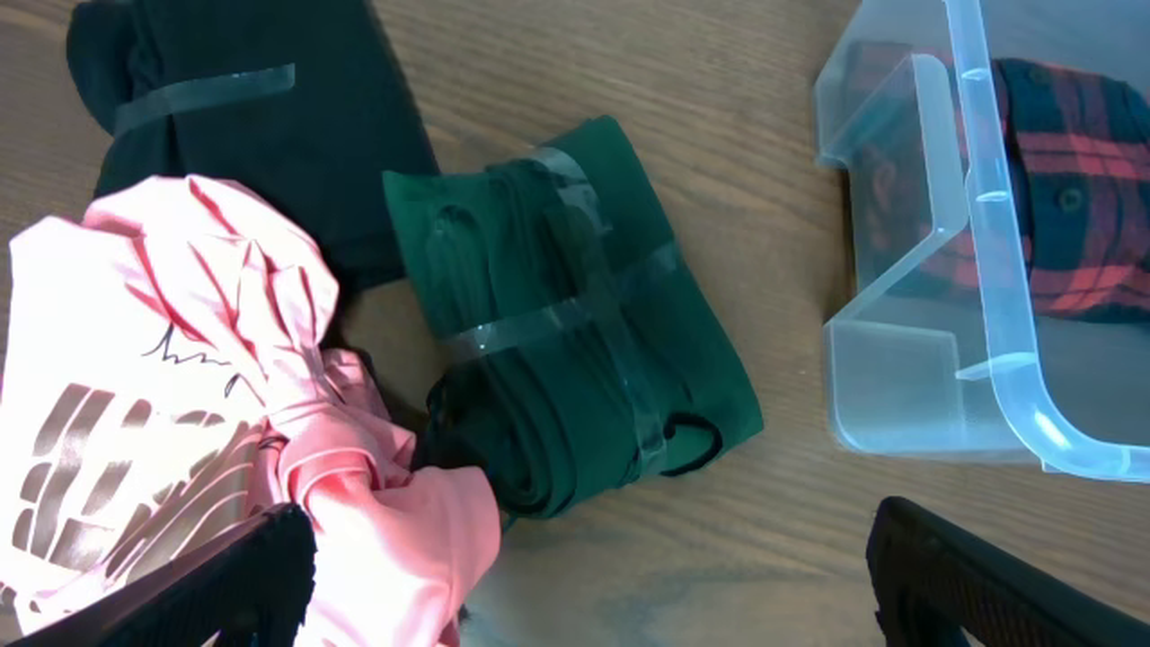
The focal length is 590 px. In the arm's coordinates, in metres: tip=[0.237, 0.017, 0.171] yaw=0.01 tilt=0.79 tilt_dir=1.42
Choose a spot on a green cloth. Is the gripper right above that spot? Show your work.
Green cloth: pixel (500, 248)
Going straight down, the gripper lands at: (518, 524)
Error right in the image: about -0.014 m
Error up in the image: about 0.109 m
Image right, in the arm's axes = (cos(yaw), sin(yaw)) = (cos(0.01), sin(0.01)) = (1.000, 0.010)
Image up, in the arm's axes = (-sin(yaw), cos(yaw)) = (-0.010, 1.000)
Move = error right * image right + error up * image up = -0.014 * (1.000, 0.010) + 0.109 * (-0.010, 1.000) = (-0.015, 0.109) m
Goal = tip + move = (0.237, 0.017) + (-0.015, 0.109) = (0.222, 0.126) m
Distance to move = sqrt((-0.015)^2 + 0.109^2) = 0.110 m
Lined up (within 0.02 m)? 0.110 >= 0.02, so no
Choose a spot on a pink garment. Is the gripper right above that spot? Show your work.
Pink garment: pixel (185, 419)
Going straight down, the gripper lands at: (518, 524)
Error right in the image: about -0.130 m
Error up in the image: about 0.036 m
Image right, in the arm's axes = (cos(yaw), sin(yaw)) = (cos(0.01), sin(0.01)) = (1.000, 0.010)
Image up, in the arm's axes = (-sin(yaw), cos(yaw)) = (-0.010, 1.000)
Move = error right * image right + error up * image up = -0.130 * (1.000, 0.010) + 0.036 * (-0.010, 1.000) = (-0.130, 0.035) m
Goal = tip + move = (0.237, 0.017) + (-0.130, 0.035) = (0.107, 0.052) m
Distance to move = sqrt((-0.130)^2 + 0.035^2) = 0.135 m
Lined up (within 0.02 m)? 0.135 >= 0.02, so no
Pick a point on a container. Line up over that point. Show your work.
Container: pixel (967, 380)
Going straight down, the gripper lands at: (518, 524)
Error right in the image: about 0.147 m
Error up in the image: about 0.048 m
Image right, in the arm's axes = (cos(yaw), sin(yaw)) = (cos(0.01), sin(0.01)) = (1.000, 0.010)
Image up, in the arm's axes = (-sin(yaw), cos(yaw)) = (-0.010, 1.000)
Move = error right * image right + error up * image up = 0.147 * (1.000, 0.010) + 0.048 * (-0.010, 1.000) = (0.147, 0.049) m
Goal = tip + move = (0.237, 0.017) + (0.147, 0.049) = (0.384, 0.066) m
Distance to move = sqrt(0.147^2 + 0.049^2) = 0.155 m
Lined up already (within 0.02 m)? 0.155 >= 0.02, so no
